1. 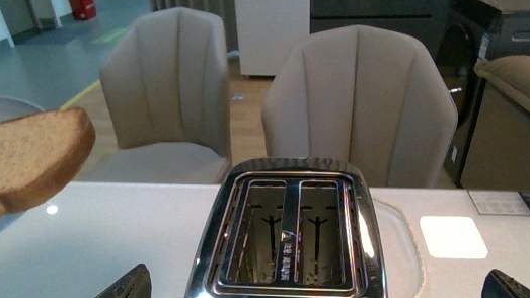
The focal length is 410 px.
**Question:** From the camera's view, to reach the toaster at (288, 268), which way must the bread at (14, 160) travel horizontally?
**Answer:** right

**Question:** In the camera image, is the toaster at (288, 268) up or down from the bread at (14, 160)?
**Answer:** down

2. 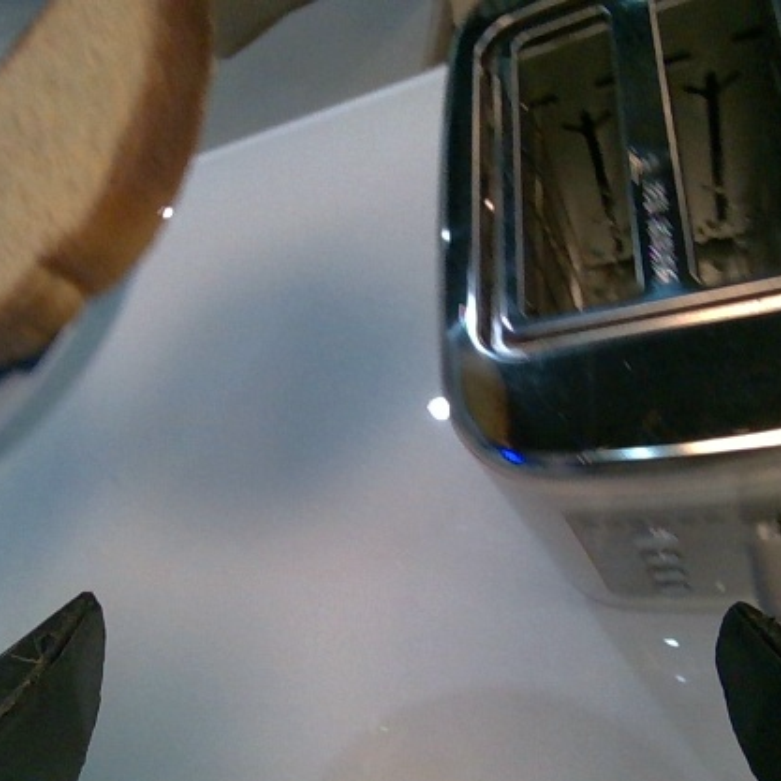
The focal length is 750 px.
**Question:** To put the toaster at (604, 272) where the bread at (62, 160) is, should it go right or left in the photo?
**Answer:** left

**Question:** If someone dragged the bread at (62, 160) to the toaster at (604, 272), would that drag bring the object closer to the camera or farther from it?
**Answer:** farther

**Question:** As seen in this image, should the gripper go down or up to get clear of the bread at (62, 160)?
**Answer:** down

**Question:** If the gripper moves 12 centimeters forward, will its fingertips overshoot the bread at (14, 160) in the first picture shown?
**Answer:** no

